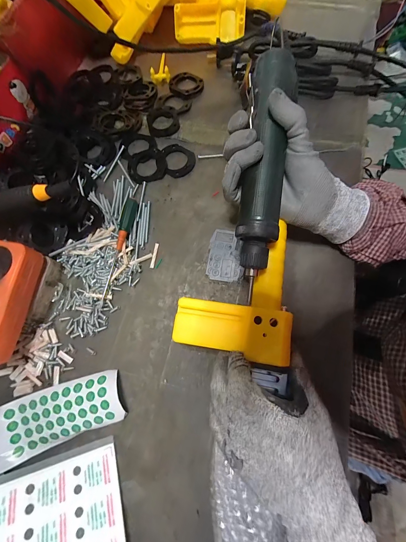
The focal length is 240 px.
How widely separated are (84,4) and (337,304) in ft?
1.862

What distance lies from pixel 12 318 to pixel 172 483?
0.235 meters

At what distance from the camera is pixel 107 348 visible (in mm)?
291

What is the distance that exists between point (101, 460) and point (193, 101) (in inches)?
19.75

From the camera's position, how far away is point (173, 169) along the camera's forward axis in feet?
1.164

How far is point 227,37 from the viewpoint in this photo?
1.397 ft

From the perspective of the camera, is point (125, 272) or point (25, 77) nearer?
point (125, 272)

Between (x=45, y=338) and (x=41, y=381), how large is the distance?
48 mm

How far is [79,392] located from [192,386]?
12.1 cm

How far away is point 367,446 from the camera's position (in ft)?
1.194

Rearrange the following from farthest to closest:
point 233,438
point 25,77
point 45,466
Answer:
point 25,77 > point 45,466 > point 233,438

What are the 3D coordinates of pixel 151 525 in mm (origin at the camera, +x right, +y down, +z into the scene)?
(-49, 243, 236)

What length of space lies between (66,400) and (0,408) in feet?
0.239

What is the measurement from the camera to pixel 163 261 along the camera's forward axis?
318 mm

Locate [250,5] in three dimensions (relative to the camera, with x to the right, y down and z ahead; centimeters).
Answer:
(8.2, -46.1, 41.4)

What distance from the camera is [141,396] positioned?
271 mm

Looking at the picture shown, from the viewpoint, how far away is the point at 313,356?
260 mm

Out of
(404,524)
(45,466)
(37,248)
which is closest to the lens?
(45,466)

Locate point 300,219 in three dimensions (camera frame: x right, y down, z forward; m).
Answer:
(0.104, -0.055, 0.257)

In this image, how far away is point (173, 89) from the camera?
39.7cm

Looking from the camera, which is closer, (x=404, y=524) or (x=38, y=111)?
(x=38, y=111)

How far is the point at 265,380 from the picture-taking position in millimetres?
238
